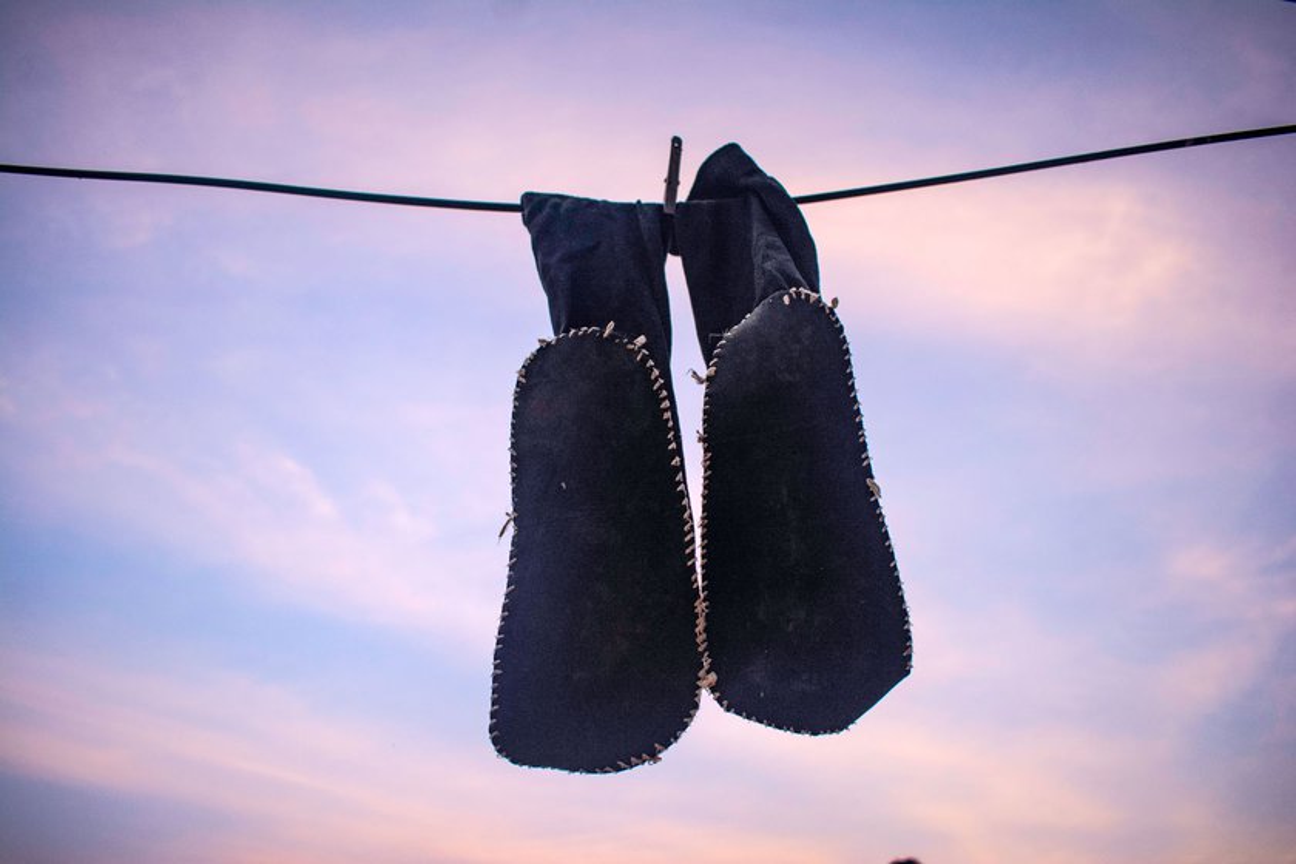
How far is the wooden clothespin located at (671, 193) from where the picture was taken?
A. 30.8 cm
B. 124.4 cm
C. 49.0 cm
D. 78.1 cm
D
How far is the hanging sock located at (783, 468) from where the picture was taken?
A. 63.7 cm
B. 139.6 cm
A
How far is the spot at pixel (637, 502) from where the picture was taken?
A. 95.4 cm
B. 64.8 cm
B
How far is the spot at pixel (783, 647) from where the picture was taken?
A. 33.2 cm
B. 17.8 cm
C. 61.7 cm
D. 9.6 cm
C
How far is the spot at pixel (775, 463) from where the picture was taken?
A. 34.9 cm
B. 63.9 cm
B
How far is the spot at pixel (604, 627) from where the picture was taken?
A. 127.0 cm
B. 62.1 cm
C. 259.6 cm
B
